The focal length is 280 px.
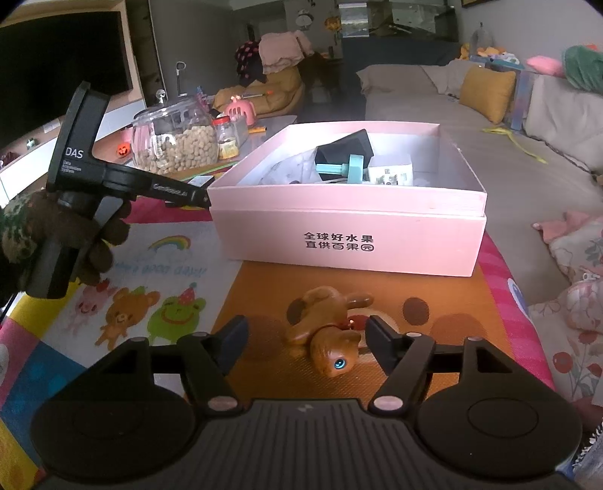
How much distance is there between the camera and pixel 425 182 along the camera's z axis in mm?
272

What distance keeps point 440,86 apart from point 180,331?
6.901 feet

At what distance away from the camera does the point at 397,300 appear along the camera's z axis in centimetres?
18.0

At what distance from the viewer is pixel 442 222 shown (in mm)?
164

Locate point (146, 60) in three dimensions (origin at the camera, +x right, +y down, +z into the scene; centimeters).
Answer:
(-169.5, -206.6, 209.1)

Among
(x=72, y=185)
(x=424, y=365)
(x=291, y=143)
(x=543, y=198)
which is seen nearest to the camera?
(x=424, y=365)

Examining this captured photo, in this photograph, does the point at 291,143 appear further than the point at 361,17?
No

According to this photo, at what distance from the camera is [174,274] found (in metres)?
0.236

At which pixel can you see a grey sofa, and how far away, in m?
[433,113], 1.007 m

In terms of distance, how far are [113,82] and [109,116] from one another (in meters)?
0.404

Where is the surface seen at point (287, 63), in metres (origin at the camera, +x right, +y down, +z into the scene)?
(-0.163, -1.694, 2.071)

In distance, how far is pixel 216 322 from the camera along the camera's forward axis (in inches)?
7.31

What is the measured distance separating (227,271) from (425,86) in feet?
6.608

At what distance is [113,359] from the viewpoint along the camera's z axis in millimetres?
67

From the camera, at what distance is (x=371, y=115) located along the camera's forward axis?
1.529m

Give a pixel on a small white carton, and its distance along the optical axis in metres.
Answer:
(390,172), 0.255 metres

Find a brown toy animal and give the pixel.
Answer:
(324, 323)

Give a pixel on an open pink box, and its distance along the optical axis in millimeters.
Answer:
[346,233], 189 millimeters

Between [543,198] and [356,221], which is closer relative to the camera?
[356,221]

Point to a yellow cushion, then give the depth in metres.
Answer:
[485,92], 0.913 metres

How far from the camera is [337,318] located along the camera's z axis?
0.459 ft

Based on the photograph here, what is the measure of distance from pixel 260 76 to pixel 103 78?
1.507 meters
